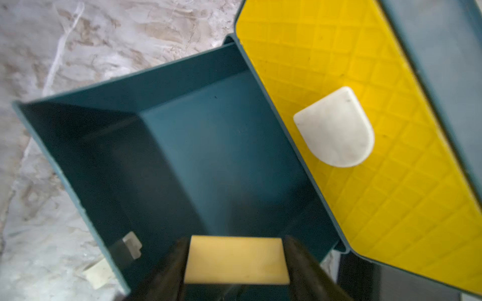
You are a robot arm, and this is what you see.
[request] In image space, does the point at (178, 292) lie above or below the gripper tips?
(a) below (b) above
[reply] (a)
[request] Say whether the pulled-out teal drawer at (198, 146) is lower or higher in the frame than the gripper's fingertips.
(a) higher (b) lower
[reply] (a)
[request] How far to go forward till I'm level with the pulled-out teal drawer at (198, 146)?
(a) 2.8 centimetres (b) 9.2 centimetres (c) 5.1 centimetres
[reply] (b)
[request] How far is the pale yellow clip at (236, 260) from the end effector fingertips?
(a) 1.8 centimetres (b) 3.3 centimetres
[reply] (a)
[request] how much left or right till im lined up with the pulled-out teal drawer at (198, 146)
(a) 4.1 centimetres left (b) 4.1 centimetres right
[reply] (a)
